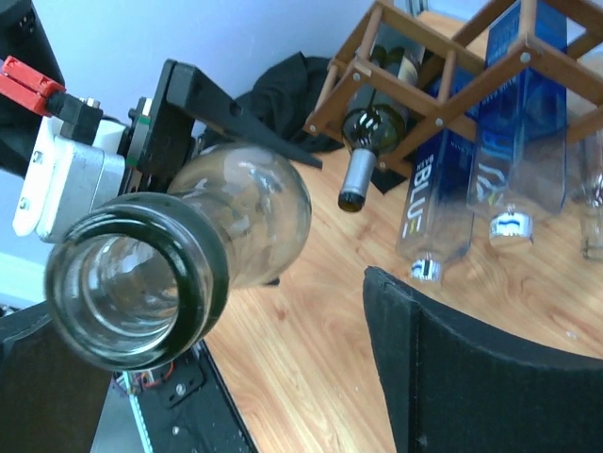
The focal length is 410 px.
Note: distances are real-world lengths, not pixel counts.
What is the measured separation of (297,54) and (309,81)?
0.057m

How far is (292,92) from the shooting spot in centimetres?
72.4

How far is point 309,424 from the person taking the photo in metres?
0.479

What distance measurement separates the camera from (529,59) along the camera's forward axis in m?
0.371

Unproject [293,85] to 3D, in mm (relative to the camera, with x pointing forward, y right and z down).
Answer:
(731, -16, -254)

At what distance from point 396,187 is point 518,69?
0.871ft

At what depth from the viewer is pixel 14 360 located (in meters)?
0.074

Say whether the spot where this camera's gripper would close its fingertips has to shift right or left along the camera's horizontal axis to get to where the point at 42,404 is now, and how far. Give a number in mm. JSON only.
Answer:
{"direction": "left", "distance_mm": 37}

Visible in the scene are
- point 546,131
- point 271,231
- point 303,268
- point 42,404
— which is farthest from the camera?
point 303,268

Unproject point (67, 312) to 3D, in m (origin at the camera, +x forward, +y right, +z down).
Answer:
(0.092, -0.056, 0.021)

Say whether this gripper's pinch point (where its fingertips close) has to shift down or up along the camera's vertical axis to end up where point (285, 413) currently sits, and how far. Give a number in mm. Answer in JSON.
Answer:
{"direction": "down", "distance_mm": 209}

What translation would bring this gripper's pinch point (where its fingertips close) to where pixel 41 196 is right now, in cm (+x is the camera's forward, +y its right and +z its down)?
(0.2, -8.2, -3.0)

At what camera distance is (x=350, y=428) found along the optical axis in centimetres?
46.3

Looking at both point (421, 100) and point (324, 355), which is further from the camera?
point (324, 355)

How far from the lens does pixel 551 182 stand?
377 mm

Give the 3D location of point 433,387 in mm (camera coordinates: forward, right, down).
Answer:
(92, 29, 35)

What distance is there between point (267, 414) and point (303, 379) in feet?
0.204

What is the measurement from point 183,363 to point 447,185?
428 millimetres

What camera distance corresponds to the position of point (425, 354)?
0.097 metres

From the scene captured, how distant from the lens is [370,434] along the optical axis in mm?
454

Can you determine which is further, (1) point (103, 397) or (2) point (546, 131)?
(2) point (546, 131)

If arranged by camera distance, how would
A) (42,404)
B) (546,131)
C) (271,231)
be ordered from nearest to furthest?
1. (42,404)
2. (271,231)
3. (546,131)

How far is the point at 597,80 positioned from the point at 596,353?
262 mm

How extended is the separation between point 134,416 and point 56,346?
55.4 cm

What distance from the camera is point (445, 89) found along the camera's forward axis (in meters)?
0.472

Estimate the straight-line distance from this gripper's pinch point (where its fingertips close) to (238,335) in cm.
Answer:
45.4

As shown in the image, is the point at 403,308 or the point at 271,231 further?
the point at 271,231
